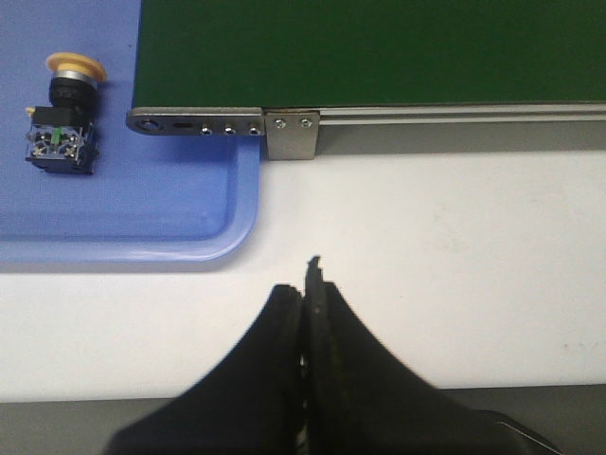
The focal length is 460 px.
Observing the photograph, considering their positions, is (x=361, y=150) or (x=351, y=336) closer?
(x=351, y=336)

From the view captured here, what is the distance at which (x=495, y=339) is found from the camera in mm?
305

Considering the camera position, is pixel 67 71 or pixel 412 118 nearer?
pixel 412 118

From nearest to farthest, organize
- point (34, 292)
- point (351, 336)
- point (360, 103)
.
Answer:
point (351, 336) → point (360, 103) → point (34, 292)

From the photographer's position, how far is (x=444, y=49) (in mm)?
290

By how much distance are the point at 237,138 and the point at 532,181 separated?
215 mm

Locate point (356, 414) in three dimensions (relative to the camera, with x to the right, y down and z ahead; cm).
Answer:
(0.7, 2.8, 6.4)

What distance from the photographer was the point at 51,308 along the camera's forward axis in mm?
299

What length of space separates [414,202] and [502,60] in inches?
4.20

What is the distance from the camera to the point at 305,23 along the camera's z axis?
0.294 metres

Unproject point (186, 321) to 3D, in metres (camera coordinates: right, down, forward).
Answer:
(-0.076, 0.074, 0.300)

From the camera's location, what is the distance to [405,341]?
0.992ft

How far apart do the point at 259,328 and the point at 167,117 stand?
0.207 metres

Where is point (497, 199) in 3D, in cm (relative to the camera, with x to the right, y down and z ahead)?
(13.9, -0.5, 33.5)

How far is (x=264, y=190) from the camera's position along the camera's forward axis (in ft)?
1.089

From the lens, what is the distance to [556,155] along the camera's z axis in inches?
13.68

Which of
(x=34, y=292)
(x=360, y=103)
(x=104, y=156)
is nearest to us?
(x=360, y=103)

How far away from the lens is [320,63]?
28.5 cm

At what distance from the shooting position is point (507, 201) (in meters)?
0.335

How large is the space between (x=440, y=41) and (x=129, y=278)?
9.86 inches

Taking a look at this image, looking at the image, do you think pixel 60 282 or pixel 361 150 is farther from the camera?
pixel 361 150

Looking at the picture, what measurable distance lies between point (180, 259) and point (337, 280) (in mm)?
104

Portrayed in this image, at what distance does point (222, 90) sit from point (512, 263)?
0.224 m
